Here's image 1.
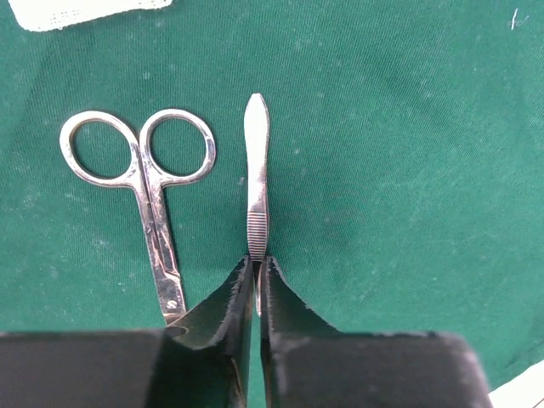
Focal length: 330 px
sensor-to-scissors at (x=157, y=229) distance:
136 mm
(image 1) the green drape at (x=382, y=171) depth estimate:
133 mm
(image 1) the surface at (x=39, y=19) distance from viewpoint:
97 mm
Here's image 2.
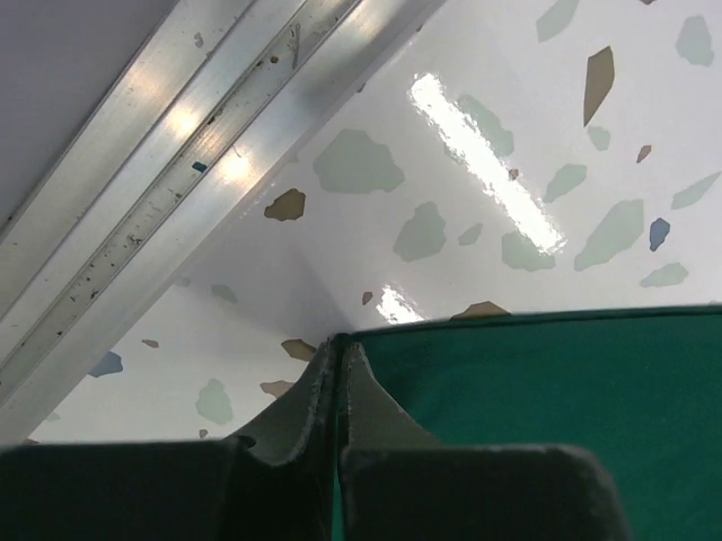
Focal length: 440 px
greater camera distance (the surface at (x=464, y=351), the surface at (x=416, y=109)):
the surface at (x=464, y=351)
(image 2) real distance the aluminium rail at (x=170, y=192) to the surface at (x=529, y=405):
147 mm
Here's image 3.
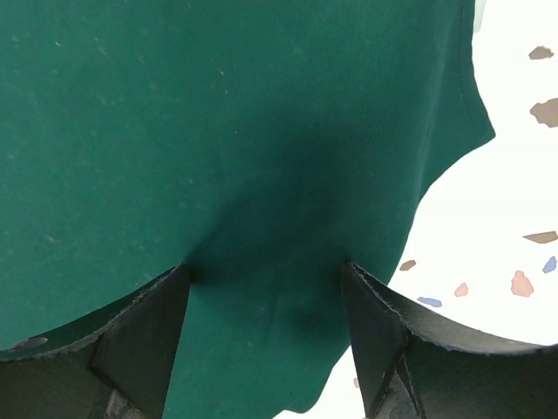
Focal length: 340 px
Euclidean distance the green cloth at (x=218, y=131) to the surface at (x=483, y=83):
130 mm
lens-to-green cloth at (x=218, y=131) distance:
133 mm
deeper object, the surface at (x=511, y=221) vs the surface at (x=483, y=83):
the surface at (x=511, y=221)
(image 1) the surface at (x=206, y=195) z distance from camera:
131 mm
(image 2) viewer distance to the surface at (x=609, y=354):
157 mm
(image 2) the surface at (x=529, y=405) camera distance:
168 mm
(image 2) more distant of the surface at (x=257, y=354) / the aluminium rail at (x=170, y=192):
the surface at (x=257, y=354)
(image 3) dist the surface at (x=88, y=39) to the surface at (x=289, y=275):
121 mm
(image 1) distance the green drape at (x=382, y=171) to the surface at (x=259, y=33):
69 mm
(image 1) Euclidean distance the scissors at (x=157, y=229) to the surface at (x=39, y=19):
79 mm
